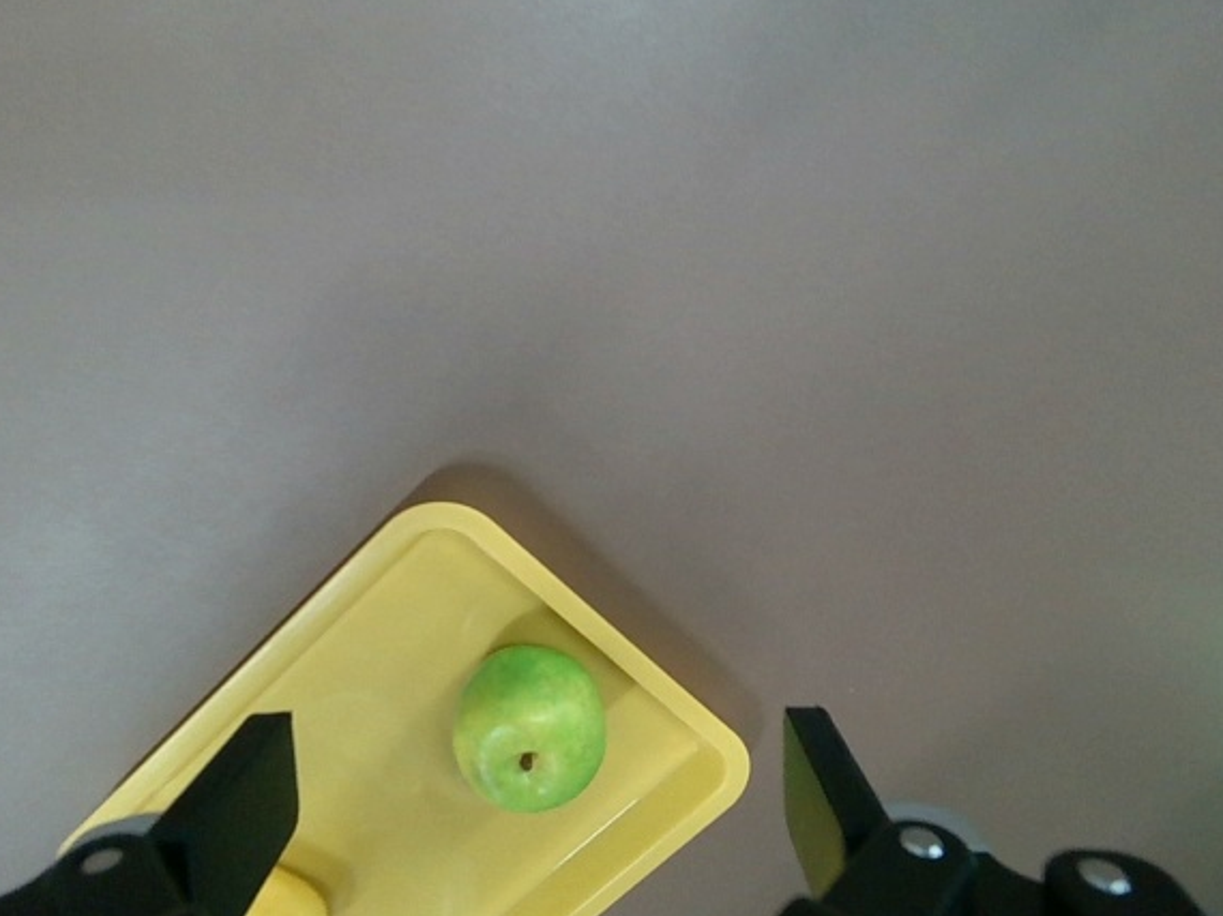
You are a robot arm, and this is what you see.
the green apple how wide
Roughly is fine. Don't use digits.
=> Eight centimetres.
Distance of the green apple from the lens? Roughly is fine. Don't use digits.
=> Forty-one centimetres.
